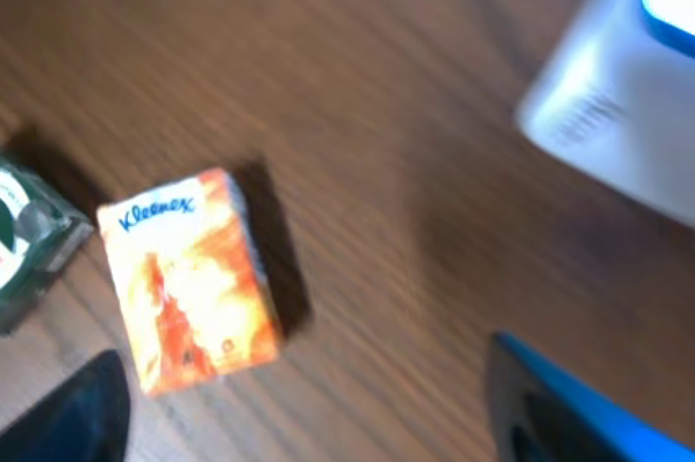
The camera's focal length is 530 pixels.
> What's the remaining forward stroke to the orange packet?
~0.095 m
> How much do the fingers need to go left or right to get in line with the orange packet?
Left by 0.040 m
